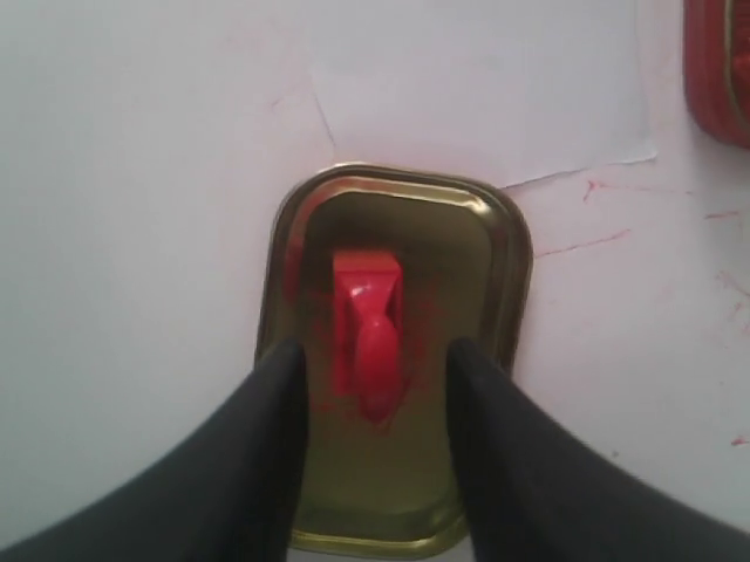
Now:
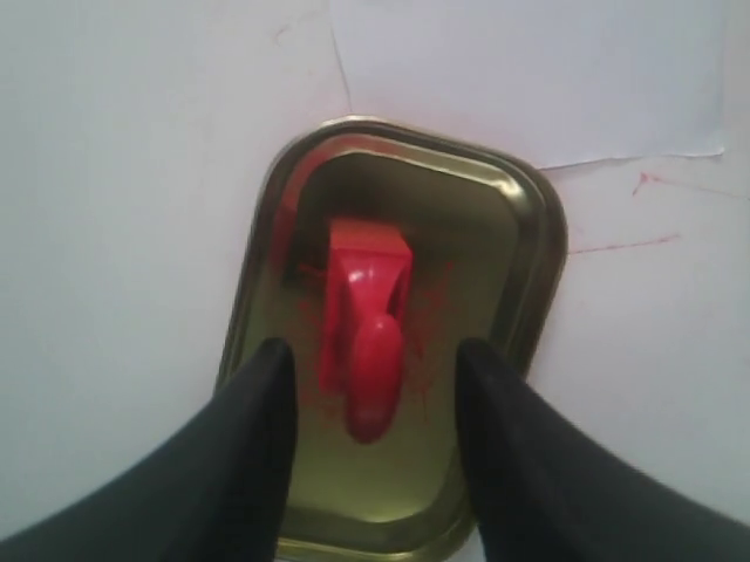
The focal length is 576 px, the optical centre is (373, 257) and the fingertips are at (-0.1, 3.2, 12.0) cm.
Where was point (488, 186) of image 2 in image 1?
[460, 207]
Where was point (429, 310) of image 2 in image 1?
[423, 318]
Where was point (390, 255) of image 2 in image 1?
[384, 272]
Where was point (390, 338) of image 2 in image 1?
[384, 332]
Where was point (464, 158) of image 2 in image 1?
[438, 186]
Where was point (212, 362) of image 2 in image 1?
[242, 372]
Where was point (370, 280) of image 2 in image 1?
[369, 293]
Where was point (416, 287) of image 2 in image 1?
[411, 301]
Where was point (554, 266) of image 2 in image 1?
[524, 269]
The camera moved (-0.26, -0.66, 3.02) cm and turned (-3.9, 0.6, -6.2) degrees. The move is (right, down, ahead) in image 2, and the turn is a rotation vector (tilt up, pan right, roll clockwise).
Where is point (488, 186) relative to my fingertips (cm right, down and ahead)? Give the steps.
In image 1: (460, 207)
Lens distortion: small
Corrected for the turn = (460, 207) rotated by (3.9, -0.6, 6.2) degrees = (462, 177)
Shift in x = 462 - 488 = -26 px
Pixels from centre = 462 - 373 = 89 px
Depth = (focal length * move right - pixels from centre * move ahead) / shift = (576 * (-0.26) - 89 * 3.02) / (-26) = (-149.76 - 268.78) / (-26) = -418.54 / (-26) = 16.1 cm
Right of the camera = (x - centre x) * depth / focal length = (488 - 373) * 16.1 / 576 = 3.2 cm
Down from the camera = (y - centre y) * depth / focal length = (186 - 257) * 16.1 / 576 = -2.0 cm
Offset = (right, down, depth) - fingertips = (3.2, -2.0, 16.1) - (-0.1, 3.2, 12.0) = (3.3, -5.2, 4.1) cm
Between the fingers? no
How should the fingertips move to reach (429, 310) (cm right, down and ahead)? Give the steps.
In image 1: (423, 318)
Lens distortion: small
Corrected for the turn = (423, 318) rotated by (3.9, -0.6, 6.2) degrees = (412, 283)
Shift in y = 283 - 310 = -27 px
Pixels from centre = 283 - 257 = 26 px
Depth = (focal length * move down - pixels from centre * move ahead) / shift = (576 * (-0.66) - 26 * 3.02) / (-27) = (-380.16 - 78.52) / (-27) = -458.68 / (-27) = 17.0 cm
Right of the camera = (x - centre x) * depth / focal length = (429 - 373) * 17.0 / 576 = 1.7 cm
Down from the camera = (y - centre y) * depth / focal length = (310 - 257) * 17.0 / 576 = 1.6 cm
Offset = (right, down, depth) - fingertips = (1.7, 1.6, 17.0) - (-0.1, 3.2, 12.0) = (1.8, -1.6, 5.0) cm
Between the fingers? no
